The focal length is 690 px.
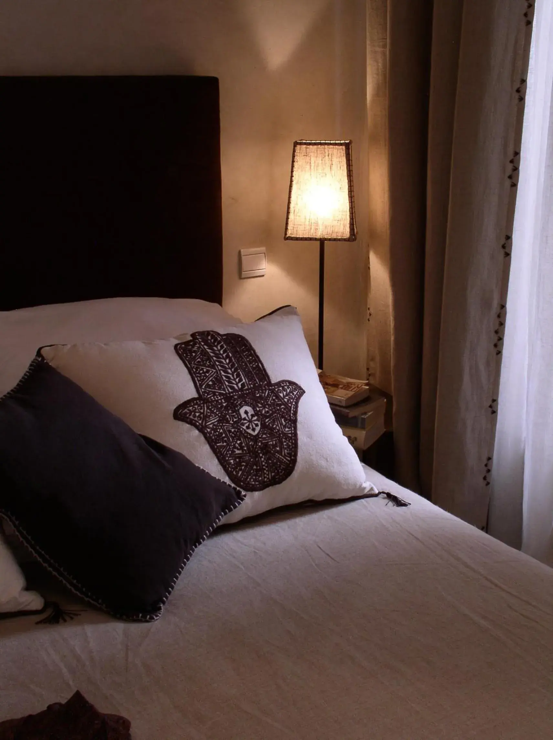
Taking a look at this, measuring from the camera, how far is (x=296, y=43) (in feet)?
6.94

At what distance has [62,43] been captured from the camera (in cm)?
177

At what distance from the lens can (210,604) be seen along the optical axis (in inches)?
45.7

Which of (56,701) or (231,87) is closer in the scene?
(56,701)

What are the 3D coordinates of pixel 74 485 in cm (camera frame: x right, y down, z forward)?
(-33, 19, 113)

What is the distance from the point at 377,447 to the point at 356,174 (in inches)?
35.8

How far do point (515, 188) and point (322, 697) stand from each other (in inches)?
51.6

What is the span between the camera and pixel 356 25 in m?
2.18

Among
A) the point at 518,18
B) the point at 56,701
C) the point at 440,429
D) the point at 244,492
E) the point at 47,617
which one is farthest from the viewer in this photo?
the point at 440,429

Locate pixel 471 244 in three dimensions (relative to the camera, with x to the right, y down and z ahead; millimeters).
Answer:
(503, -323, 1772)

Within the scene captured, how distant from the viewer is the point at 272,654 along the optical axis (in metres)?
1.04

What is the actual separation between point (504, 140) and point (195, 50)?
90 cm

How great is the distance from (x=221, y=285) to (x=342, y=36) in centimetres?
89

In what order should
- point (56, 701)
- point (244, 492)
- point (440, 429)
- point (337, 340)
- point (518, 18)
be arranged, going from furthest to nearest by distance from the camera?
1. point (337, 340)
2. point (440, 429)
3. point (518, 18)
4. point (244, 492)
5. point (56, 701)

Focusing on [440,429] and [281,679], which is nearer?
[281,679]

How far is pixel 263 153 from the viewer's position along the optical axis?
215cm

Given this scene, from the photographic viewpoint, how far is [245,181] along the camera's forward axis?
214 cm

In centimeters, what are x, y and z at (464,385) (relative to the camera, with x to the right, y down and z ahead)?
(51, 4, 186)

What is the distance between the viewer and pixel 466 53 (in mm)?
1678

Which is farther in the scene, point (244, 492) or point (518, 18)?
point (518, 18)

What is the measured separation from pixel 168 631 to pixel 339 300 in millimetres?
1508

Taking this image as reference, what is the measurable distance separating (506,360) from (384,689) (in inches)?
45.9

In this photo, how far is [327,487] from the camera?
4.71ft
